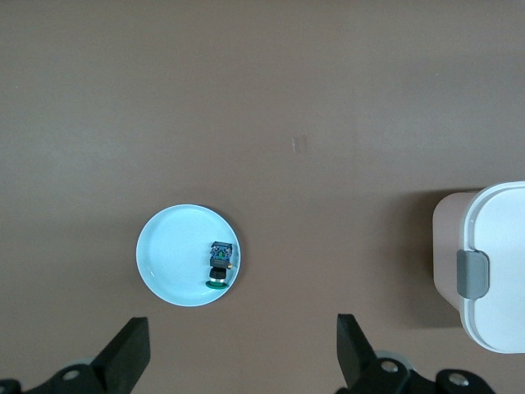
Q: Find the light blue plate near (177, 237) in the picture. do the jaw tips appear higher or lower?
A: lower
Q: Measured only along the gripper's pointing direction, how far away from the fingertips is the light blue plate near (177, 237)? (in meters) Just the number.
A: 0.406
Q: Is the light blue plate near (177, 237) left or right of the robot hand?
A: left
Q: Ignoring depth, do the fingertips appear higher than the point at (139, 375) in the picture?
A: yes
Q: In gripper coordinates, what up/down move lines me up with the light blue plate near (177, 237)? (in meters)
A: down 0.040
